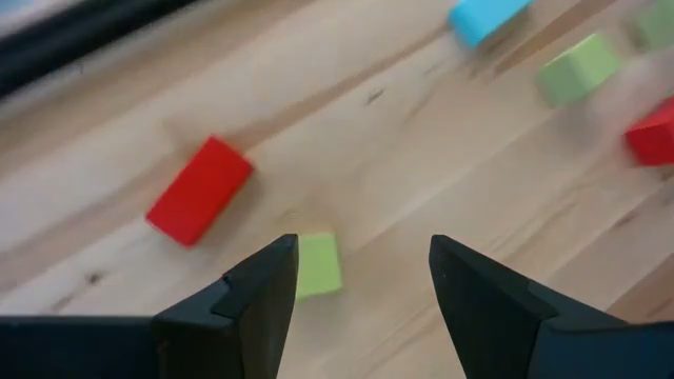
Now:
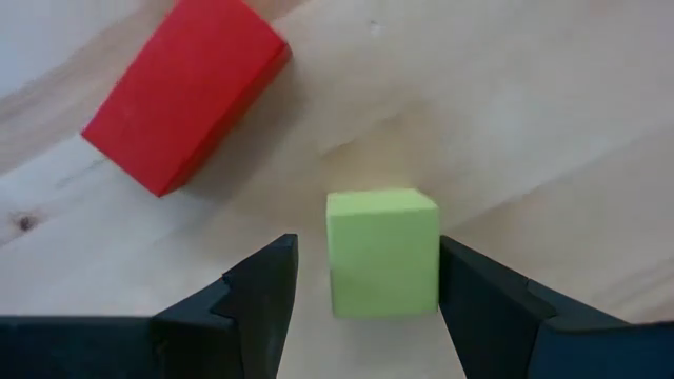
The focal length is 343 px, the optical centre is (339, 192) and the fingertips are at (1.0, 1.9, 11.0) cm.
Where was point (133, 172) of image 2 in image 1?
[174, 235]
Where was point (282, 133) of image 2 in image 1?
[252, 210]
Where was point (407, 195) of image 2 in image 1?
[324, 233]
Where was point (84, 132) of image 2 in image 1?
[148, 214]
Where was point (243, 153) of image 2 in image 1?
[230, 223]
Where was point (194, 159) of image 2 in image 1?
[205, 225]
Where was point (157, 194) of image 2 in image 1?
[186, 245]
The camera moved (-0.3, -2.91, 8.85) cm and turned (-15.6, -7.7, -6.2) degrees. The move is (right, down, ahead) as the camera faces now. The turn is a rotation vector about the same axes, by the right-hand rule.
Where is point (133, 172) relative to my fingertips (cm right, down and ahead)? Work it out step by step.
In image 1: (174, 235)
Lens distortion: small
With the camera's turn undone = (174, 235) rotated by (15.6, 7.7, 6.2) degrees = (228, 126)
Disparity in x = 228 - 133 = 95 px
Pixels from centre = 228 - 339 = -111 px
Depth = (focal length × move right - pixels from centre × move ahead) / disparity = (343 × (-0.3) - (-111) × 8.85) / 95 = (-102.9 - (-982.35)) / 95 = 879.45 / 95 = 9.3 cm
Right of the camera = (x - centre x) × depth / focal length = (133 - 339) × 9.3 / 343 = -5.6 cm
Down from the camera = (y - centre y) × depth / focal length = (172 - 192) × 9.3 / 343 = -0.5 cm
Offset = (right, down, depth) - fingertips = (-5.6, -0.5, 9.3) - (1.0, 1.9, 11.0) = (-6.6, -2.4, -1.7) cm
Between the fingers? no
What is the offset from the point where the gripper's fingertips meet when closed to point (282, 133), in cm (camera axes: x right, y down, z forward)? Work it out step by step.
In image 1: (252, 210)
Lens distortion: small
With the camera's turn undone = (252, 210) rotated by (15.6, 7.7, 6.2) degrees = (302, 109)
Disparity in y = 109 - 133 = -24 px
Pixels from centre = 109 - 192 = -83 px
Depth = (focal length × move down - pixels from centre × move ahead) / disparity = (343 × (-2.91) - (-83) × 8.85) / (-24) = (-998.13 - (-734.55)) / (-24) = -263.58 / (-24) = 11.0 cm
Right of the camera = (x - centre x) × depth / focal length = (282 - 339) × 11.0 / 343 = -1.8 cm
Down from the camera = (y - centre y) × depth / focal length = (133 - 192) × 11.0 / 343 = -1.9 cm
Offset = (right, down, depth) - fingertips = (-1.8, -1.9, 11.0) - (1.0, 1.9, 11.0) = (-2.8, -3.8, 0.0) cm
Between the fingers? no
